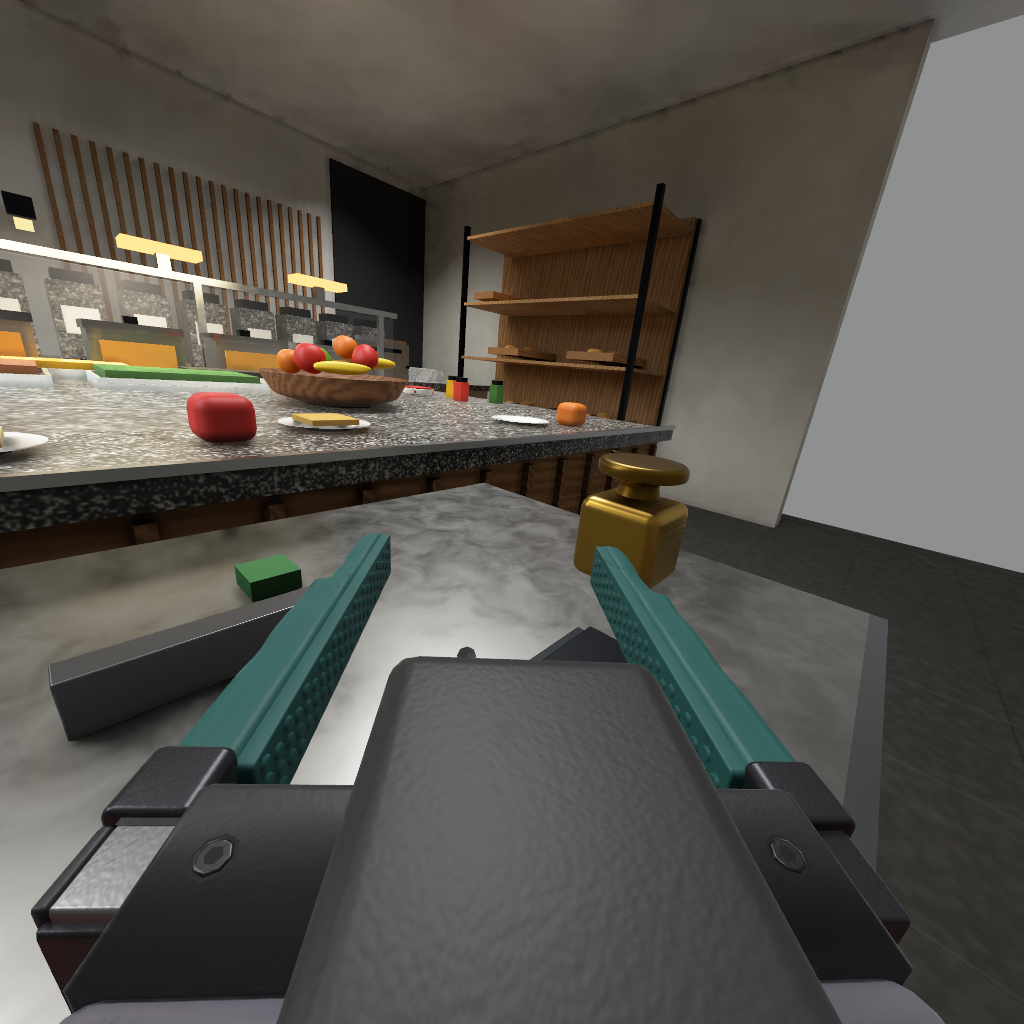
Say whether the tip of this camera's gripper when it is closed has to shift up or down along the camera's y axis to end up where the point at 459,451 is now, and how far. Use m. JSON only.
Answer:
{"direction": "up", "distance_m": 0.188}

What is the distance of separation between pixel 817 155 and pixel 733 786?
184.55 inches

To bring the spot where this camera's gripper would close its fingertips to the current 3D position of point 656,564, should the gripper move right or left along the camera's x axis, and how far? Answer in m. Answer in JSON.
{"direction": "right", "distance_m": 0.095}

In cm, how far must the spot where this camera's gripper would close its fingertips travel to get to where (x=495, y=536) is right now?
56.1

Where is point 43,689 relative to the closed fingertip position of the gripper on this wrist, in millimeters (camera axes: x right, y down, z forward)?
(-370, 124, 166)

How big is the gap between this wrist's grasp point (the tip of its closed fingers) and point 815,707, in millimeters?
409

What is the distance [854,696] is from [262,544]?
753 mm

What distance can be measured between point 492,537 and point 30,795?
1.807 feet

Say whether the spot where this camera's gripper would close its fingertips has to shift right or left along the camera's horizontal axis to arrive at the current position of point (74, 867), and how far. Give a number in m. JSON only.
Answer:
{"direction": "left", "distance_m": 0.046}

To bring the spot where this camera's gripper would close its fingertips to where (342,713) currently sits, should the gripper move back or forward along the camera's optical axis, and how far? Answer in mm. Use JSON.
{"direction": "forward", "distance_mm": 171}

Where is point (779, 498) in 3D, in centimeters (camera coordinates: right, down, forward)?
(238.5, -12.0, 369.6)

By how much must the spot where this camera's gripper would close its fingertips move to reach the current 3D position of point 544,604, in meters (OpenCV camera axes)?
(0.049, 0.099, 0.360)

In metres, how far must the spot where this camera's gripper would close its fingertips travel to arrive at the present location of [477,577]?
0.420

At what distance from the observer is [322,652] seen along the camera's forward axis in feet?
0.313

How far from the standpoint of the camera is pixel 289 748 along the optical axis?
0.261ft

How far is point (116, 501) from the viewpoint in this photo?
0.656 m

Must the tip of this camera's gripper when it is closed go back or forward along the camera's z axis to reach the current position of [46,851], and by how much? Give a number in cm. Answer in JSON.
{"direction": "forward", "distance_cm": 6.3}

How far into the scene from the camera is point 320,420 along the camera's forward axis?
3.892 ft

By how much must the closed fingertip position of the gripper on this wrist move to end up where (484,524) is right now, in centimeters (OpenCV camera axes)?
(-4.4, 0.4, 61.1)

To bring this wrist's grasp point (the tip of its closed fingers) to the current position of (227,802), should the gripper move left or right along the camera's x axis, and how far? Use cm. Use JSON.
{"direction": "left", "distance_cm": 2.8}
